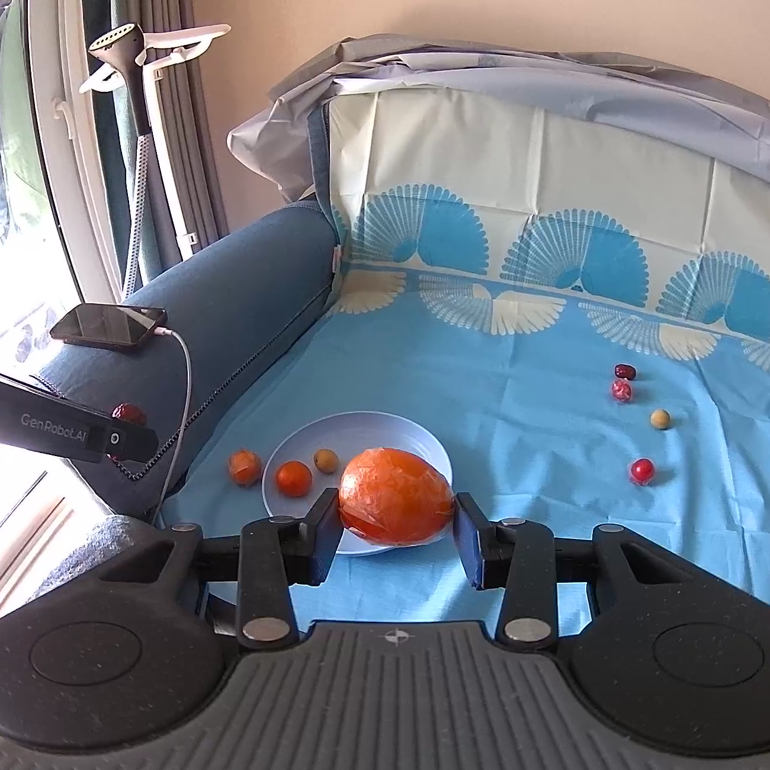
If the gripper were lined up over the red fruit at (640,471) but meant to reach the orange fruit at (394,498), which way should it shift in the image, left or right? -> left
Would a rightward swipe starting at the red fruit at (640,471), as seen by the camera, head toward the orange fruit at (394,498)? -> no
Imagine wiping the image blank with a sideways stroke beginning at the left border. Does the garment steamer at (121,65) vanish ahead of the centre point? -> yes
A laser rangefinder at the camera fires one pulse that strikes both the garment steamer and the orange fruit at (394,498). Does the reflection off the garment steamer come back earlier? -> no
